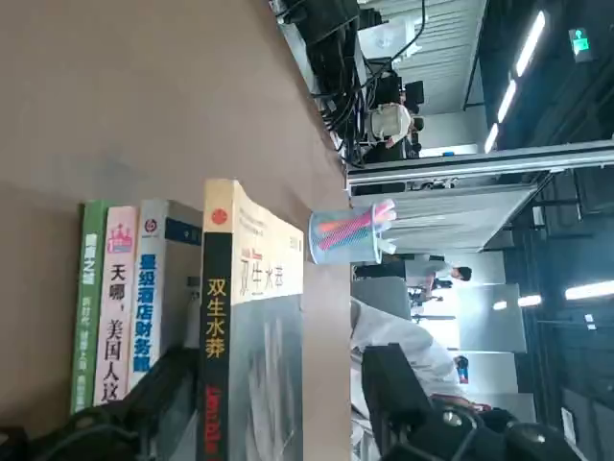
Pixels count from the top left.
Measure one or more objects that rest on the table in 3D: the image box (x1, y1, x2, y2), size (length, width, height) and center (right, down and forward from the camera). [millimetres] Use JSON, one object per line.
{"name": "pink book", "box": [94, 206, 138, 405], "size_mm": [85, 2, 30], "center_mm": [-93, 32, 165]}

